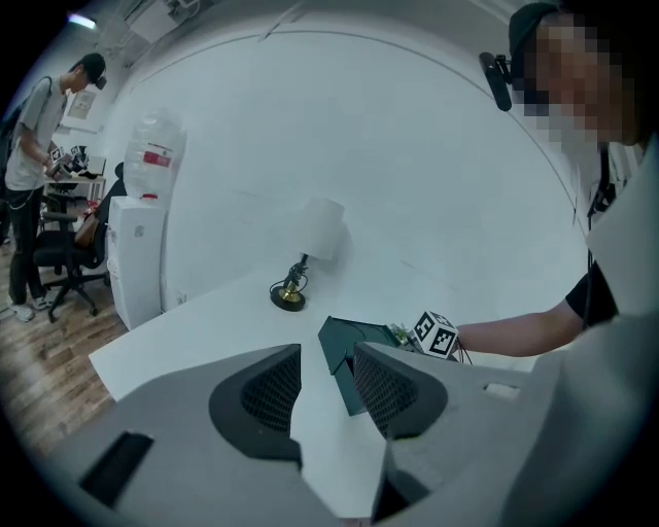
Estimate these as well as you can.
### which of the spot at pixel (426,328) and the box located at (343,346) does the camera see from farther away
box located at (343,346)

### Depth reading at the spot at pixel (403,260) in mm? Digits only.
583

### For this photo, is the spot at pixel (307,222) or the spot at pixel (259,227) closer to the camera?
spot at pixel (307,222)

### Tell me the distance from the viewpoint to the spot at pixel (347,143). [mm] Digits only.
517

